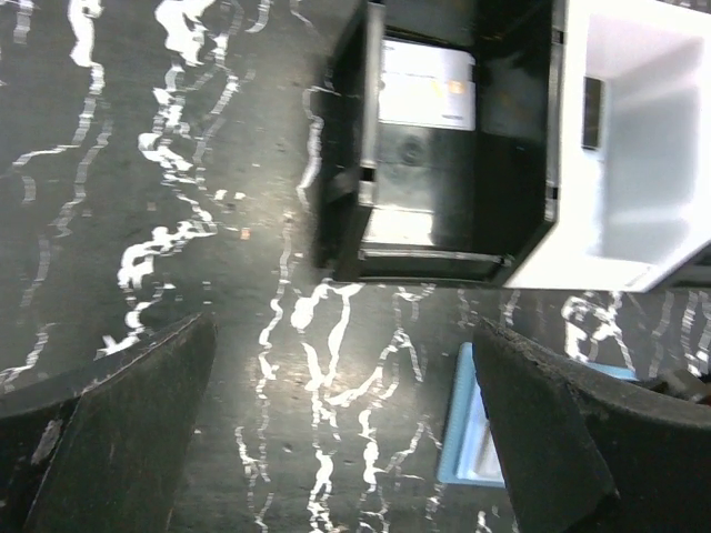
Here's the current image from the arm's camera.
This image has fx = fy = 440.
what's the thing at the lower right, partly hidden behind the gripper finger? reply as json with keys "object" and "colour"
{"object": "shallow tray-like item with a raised rim", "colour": "light blue"}
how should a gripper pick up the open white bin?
pinch one of its side walls at the rim and lift it slowly so it stays level.
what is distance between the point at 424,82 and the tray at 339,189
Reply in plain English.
Going straight from the point at 424,82 to the tray at 339,189 covers 11.4 centimetres.
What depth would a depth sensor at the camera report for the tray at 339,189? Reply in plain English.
From where the picture was taken, the tray at 339,189 is about 25.1 centimetres away.
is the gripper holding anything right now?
no, its fingers are open with nothing held between them.
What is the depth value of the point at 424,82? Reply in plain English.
Seen from the camera, the point at 424,82 lies at a depth of 30.2 centimetres.
